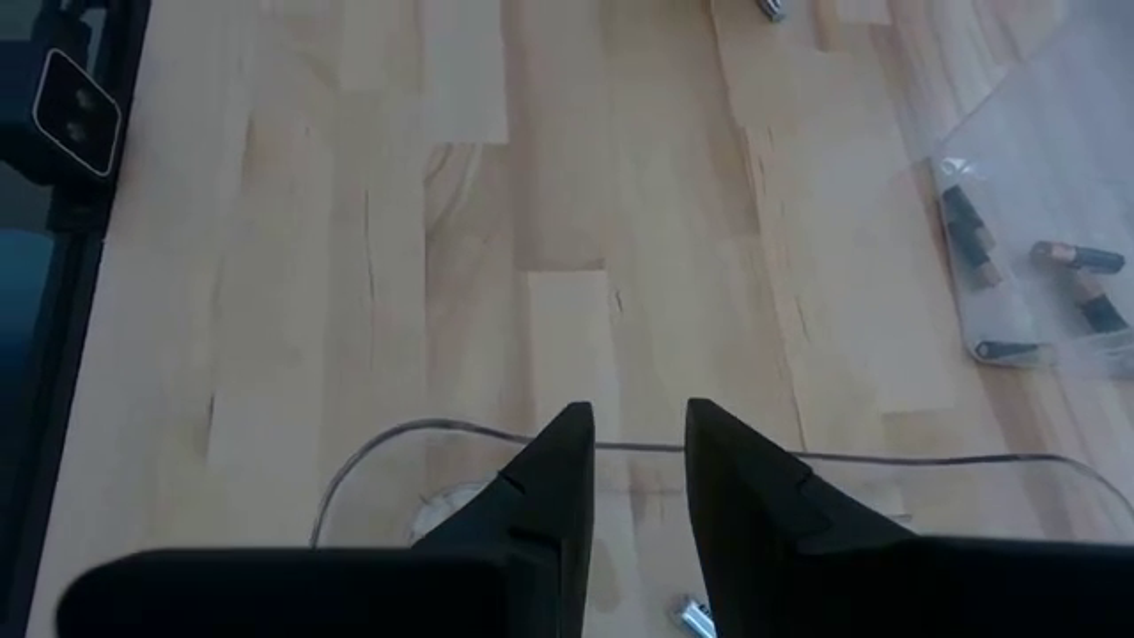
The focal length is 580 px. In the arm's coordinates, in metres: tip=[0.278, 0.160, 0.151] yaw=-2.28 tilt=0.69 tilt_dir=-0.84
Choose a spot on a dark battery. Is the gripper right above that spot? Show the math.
Dark battery: pixel (959, 204)
Spot straight below the gripper: (558, 477)
Error right in the picture ≈ 0.241 m
Error up in the picture ≈ 0.160 m
Picture right, in the arm's axes = (cos(yaw), sin(yaw)) = (cos(-2.28), sin(-2.28)) = (-0.651, -0.759)
Picture up, in the arm's axes = (-sin(yaw), cos(yaw)) = (0.759, -0.651)
Move = error right × picture right + error up × picture up = 0.241 × (-0.651, -0.759) + 0.160 × (0.759, -0.651) = (-0.035, -0.287) m
New position = tip + move = (0.278, 0.160) + (-0.035, -0.287) = (0.243, -0.127) m
Length of the move = √((-0.035)² + (-0.287)²) = 0.289 m
Lined up (within 0.02 m)? 0.289 ≥ 0.02, so no
